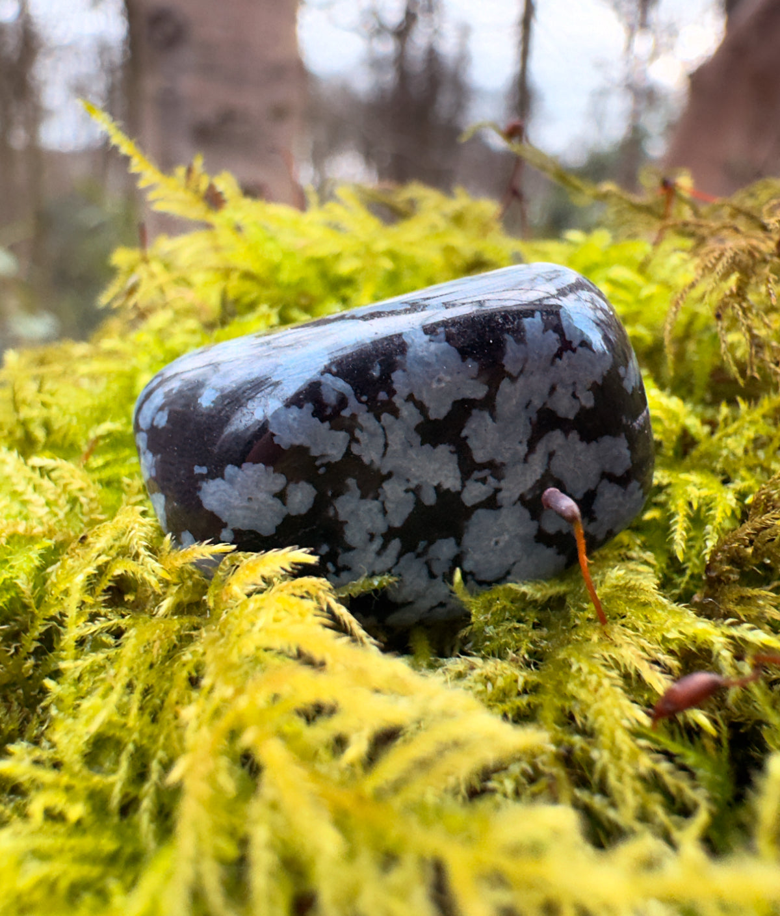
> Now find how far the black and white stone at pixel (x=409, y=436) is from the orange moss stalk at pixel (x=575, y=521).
1 cm.
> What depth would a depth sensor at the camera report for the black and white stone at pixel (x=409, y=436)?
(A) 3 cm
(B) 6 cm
(A)
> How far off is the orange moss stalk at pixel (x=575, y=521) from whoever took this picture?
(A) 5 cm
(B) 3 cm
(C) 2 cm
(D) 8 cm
(B)
